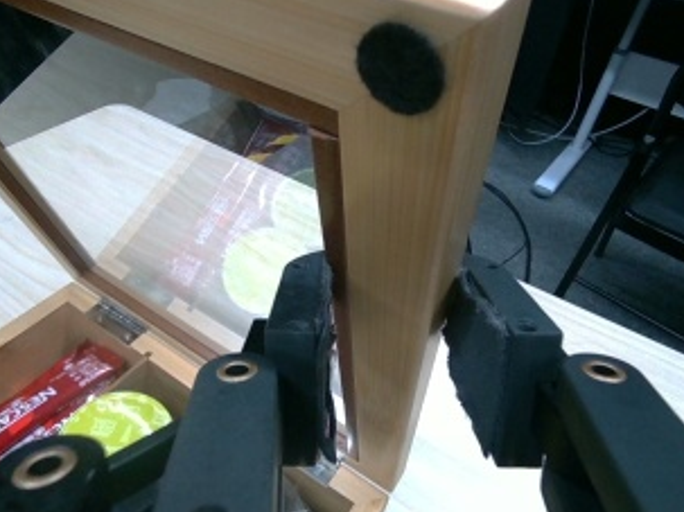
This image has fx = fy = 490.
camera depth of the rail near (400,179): 2.7 in
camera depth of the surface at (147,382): 11.0 in
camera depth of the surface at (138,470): 2.5 in
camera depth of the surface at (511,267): 54.3 in
